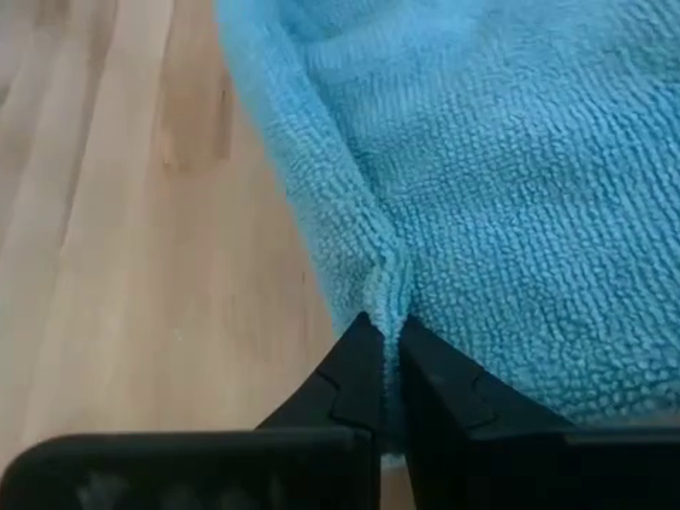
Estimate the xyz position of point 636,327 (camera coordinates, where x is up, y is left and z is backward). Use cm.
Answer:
(-1.4, -5.9, -8.9)

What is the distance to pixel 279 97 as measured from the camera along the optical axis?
12.7 cm

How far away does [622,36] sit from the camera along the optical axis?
0.354 ft

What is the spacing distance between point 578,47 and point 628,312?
0.068m

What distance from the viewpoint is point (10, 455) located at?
0.430ft

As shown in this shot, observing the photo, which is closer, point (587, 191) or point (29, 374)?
point (587, 191)

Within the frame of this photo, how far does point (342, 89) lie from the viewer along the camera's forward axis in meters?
0.139

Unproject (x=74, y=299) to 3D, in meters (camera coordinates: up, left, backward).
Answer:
(-0.014, 0.081, -0.142)

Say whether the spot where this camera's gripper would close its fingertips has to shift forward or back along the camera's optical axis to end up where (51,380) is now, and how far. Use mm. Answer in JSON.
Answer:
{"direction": "forward", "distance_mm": 25}

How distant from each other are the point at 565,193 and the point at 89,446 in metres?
0.102

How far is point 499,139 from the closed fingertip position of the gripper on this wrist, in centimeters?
5.5

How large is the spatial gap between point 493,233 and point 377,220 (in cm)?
2.7

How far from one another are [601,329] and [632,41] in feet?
0.228

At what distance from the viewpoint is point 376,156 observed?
0.126 meters

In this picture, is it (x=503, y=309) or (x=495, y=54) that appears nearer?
(x=503, y=309)

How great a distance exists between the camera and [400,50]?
137 millimetres

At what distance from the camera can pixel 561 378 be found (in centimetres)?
9.2

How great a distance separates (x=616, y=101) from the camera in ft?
0.345

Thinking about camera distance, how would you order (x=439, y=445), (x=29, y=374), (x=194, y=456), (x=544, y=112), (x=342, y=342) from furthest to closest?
(x=29, y=374)
(x=544, y=112)
(x=342, y=342)
(x=439, y=445)
(x=194, y=456)

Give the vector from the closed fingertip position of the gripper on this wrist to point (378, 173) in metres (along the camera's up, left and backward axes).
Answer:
(0.041, 0.003, -0.015)

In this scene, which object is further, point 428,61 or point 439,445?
point 428,61

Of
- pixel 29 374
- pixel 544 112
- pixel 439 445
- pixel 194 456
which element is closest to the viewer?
pixel 194 456

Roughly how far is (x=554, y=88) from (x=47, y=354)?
16.1 cm

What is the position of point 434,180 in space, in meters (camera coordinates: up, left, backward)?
(0.019, -0.024, -0.118)

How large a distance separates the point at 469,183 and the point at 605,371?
0.052m

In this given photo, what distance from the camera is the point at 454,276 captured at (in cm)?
10.6

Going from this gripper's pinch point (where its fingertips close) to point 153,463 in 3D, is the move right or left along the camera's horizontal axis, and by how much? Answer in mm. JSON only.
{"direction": "left", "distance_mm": 28}
